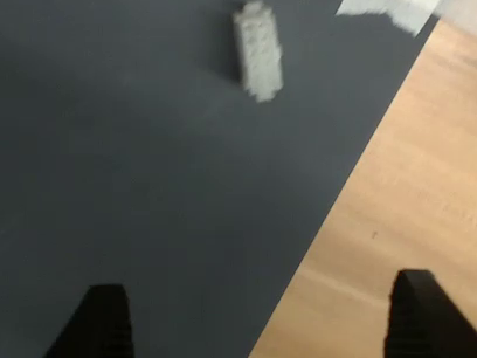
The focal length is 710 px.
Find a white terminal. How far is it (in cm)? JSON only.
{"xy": [260, 48], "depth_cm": 22.4}
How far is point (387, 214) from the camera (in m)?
0.27
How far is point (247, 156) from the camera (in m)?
0.25
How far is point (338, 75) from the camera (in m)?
0.25
